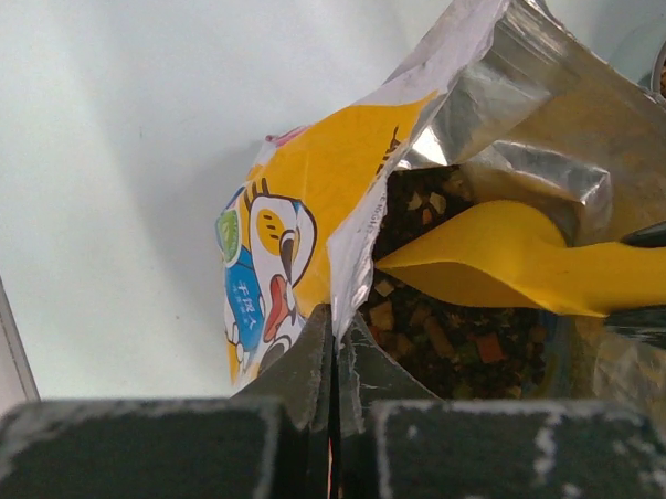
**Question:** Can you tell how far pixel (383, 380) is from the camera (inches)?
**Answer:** 3.4 in

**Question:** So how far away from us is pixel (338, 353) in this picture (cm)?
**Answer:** 10.2 cm

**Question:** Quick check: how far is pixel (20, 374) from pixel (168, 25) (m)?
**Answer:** 0.349 m

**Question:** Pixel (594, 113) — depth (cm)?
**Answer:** 16.1 cm

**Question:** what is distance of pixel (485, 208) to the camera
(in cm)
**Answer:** 20.9 cm

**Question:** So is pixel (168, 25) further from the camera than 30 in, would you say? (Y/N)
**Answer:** N

